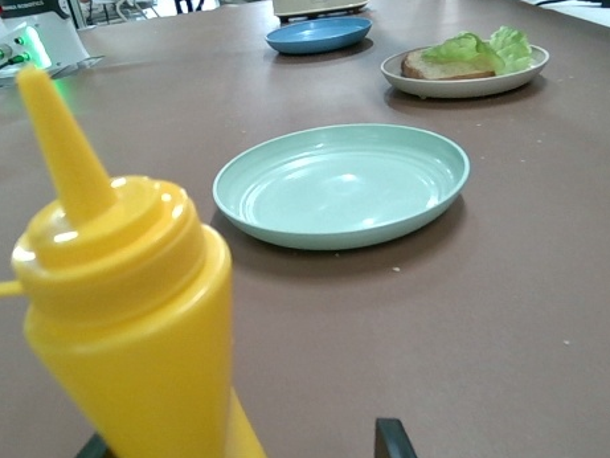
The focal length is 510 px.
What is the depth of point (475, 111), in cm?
54.8
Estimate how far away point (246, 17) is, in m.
1.366
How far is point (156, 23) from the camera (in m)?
1.517
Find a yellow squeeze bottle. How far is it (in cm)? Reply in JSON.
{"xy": [122, 273], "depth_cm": 8.2}
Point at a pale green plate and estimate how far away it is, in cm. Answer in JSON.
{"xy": [346, 187], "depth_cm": 41.8}
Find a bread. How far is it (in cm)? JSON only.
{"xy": [416, 68], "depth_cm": 63.6}
